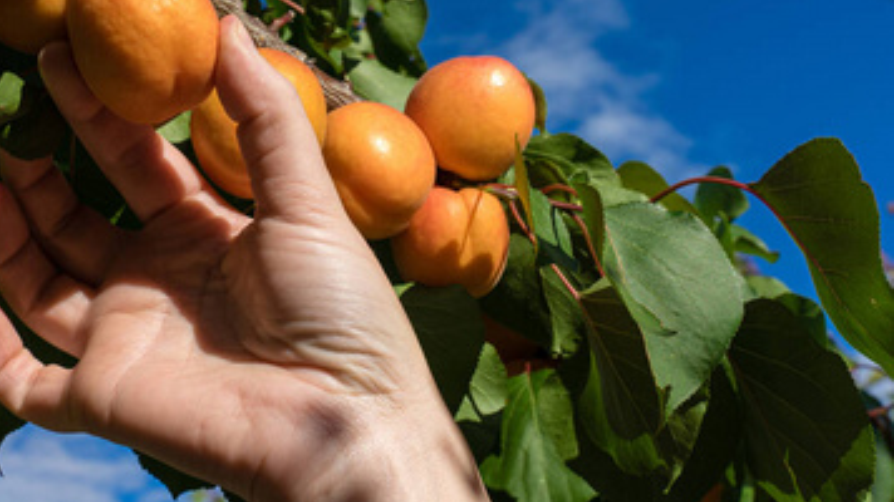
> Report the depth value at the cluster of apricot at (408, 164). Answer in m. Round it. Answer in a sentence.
The estimated depth of the cluster of apricot at (408, 164) from the camera is 0.50 meters.
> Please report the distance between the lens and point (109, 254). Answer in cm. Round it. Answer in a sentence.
The z-distance from the camera to point (109, 254) is 52 centimeters.
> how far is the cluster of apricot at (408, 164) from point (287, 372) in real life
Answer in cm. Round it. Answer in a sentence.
Going straight from point (287, 372) to the cluster of apricot at (408, 164) covers 9 centimeters.
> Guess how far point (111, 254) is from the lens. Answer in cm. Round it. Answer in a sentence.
Point (111, 254) appears at a camera distance of 52 centimeters.
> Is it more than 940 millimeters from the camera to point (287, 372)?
No.
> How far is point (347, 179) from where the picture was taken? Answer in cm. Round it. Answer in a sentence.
In camera coordinates, point (347, 179) has a depth of 50 centimeters.
